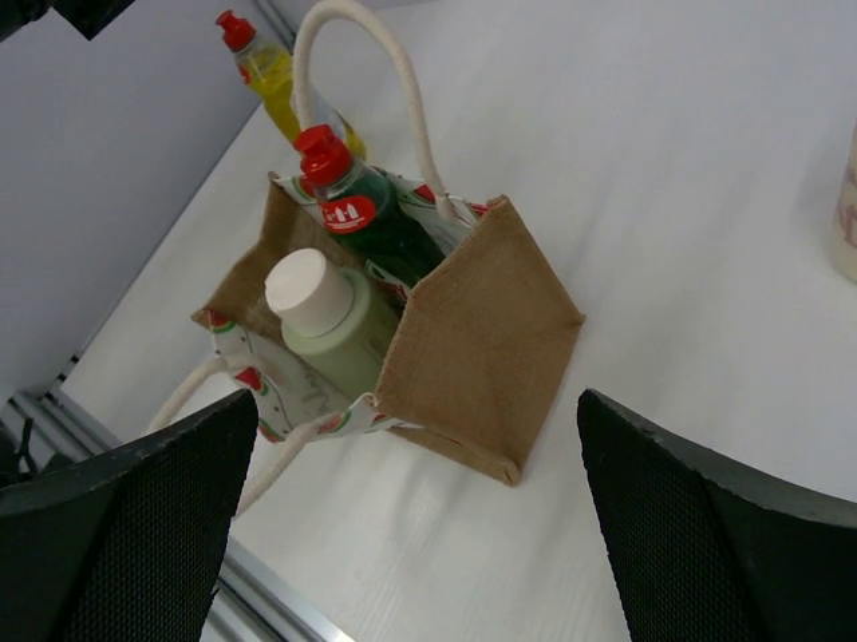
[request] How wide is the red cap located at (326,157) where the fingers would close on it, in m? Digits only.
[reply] 0.028
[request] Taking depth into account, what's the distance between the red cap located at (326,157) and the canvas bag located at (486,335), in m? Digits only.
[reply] 0.141
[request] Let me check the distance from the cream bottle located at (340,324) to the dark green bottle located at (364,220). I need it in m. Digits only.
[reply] 0.067
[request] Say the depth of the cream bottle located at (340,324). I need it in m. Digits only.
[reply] 0.333
